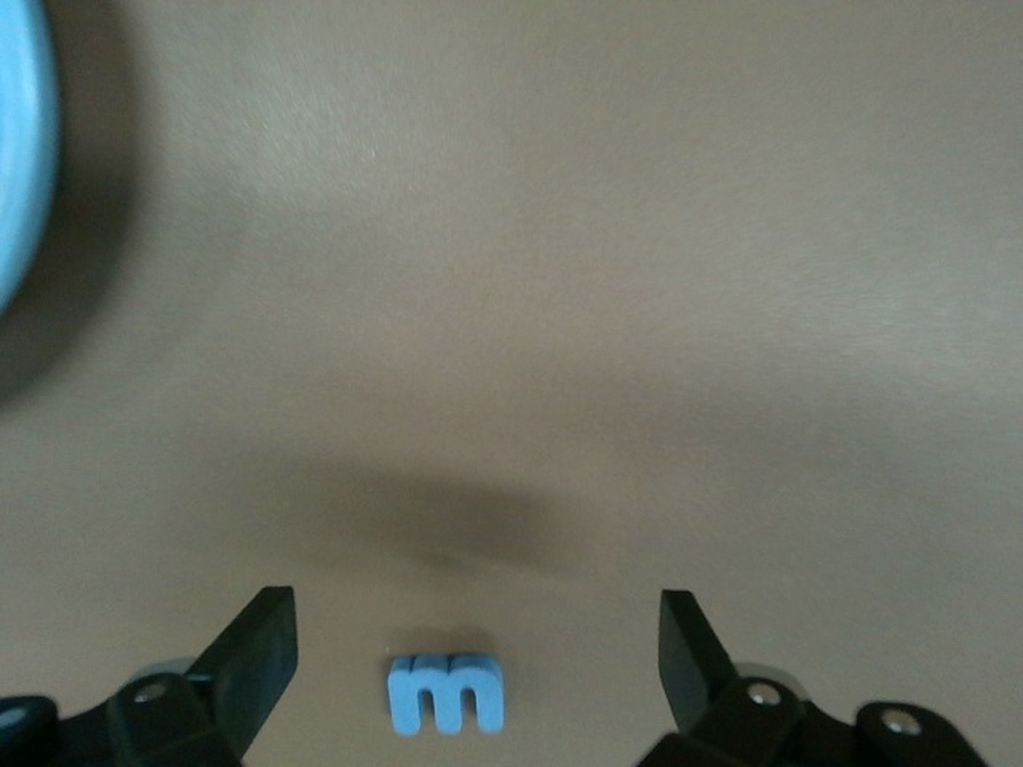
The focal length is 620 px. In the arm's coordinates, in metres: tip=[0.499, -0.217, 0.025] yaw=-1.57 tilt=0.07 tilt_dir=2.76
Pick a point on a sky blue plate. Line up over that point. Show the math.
Sky blue plate: pixel (29, 107)
Where the gripper would land: (487, 568)
Offset right in the image ≈ -0.105 m
Offset up in the image ≈ 0.134 m
Image right, in the arm's axes = (cos(yaw), sin(yaw)) = (cos(-1.57), sin(-1.57)) = (0.001, -1.000)
Image up, in the arm's axes = (-sin(yaw), cos(yaw)) = (1.000, 0.001)
Move = offset right × image right + offset up × image up = -0.105 × (0.001, -1.000) + 0.134 × (1.000, 0.001) = (0.134, 0.105) m
New position = tip + move = (0.499, -0.217) + (0.134, 0.105) = (0.633, -0.112) m
Length of the move = √(0.134² + 0.105²) = 0.170 m
Lined up before the move (within 0.02 m)? 0.170 ≥ 0.02, so no
